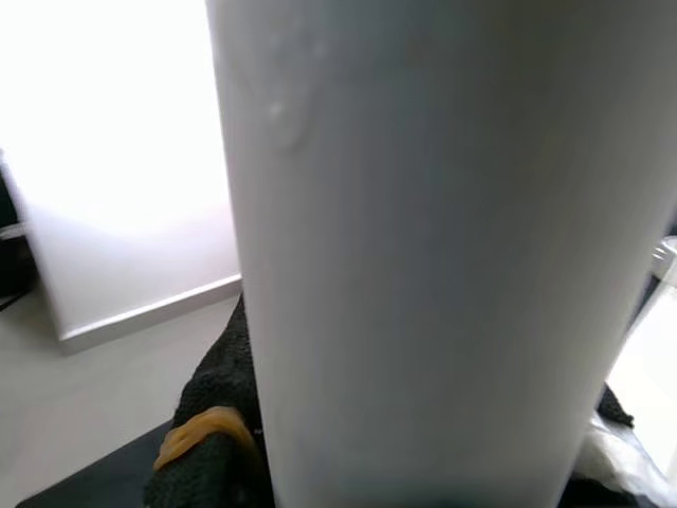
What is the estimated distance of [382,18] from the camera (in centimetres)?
3.9

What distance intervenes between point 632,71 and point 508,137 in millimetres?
13

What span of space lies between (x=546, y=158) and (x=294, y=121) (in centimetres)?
2.6

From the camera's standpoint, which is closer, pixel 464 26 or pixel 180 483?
pixel 464 26

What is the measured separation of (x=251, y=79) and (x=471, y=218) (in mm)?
28

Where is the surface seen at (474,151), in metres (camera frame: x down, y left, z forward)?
(-0.010, -0.013, 0.042)

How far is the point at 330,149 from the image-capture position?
1.75 inches

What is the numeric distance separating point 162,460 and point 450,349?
46mm

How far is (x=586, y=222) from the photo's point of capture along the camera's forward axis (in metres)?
0.045

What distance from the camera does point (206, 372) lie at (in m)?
0.070

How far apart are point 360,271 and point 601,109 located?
0.096 feet

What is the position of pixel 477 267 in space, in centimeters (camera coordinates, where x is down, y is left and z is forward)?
(0.2, -1.5, 4.6)

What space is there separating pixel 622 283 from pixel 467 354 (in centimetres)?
2.1

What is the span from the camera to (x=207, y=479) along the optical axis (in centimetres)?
6.1

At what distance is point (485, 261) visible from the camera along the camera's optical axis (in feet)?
0.150

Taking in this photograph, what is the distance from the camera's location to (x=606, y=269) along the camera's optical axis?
4.9cm

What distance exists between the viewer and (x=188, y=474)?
0.200 ft

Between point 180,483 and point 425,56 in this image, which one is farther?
point 180,483

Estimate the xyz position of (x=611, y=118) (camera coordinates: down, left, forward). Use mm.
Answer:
(-13, -27, 42)

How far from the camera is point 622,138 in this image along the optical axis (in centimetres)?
4.3
